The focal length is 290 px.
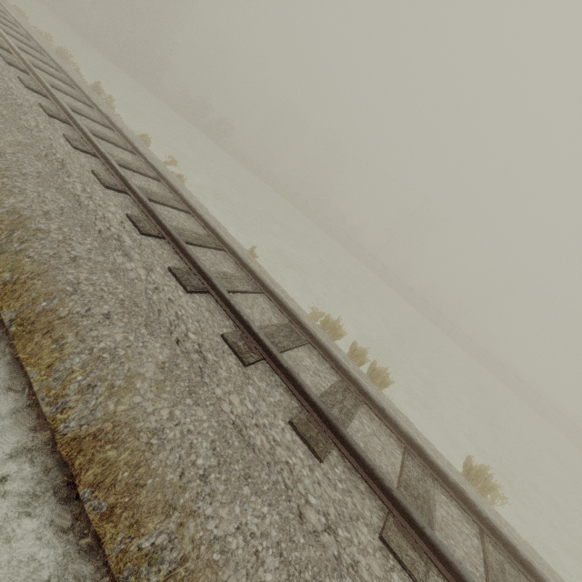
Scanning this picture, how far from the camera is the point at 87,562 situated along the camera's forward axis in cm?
215

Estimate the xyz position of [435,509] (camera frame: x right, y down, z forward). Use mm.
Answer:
(1899, 2881, 3834)

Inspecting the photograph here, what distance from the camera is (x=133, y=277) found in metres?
3.98

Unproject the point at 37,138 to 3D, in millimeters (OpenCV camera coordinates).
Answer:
(-4692, -2822, 5391)

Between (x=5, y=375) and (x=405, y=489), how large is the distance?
4.66 meters

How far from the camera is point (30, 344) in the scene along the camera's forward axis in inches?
115

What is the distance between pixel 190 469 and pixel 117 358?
1.30 m

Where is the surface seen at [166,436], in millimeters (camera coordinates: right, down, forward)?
(-1115, 1311, 2613)

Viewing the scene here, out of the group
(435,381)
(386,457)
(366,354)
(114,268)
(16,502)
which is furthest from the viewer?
(435,381)

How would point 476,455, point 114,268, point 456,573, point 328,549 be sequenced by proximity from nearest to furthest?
point 328,549
point 456,573
point 114,268
point 476,455

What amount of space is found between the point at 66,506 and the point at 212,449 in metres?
1.15

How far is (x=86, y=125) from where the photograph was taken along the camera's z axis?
7176mm

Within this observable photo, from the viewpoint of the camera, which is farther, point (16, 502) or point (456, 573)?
point (456, 573)

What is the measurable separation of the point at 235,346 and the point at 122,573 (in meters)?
2.26

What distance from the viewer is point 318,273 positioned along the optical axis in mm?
17266

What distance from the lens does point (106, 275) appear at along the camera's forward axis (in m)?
3.72

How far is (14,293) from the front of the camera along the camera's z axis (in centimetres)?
318

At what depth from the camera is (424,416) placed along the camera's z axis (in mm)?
9953

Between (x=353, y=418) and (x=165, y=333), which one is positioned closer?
(x=165, y=333)

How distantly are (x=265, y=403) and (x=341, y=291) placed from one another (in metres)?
14.3

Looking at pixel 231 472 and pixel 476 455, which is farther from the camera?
pixel 476 455

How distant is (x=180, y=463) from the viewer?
8.24 ft
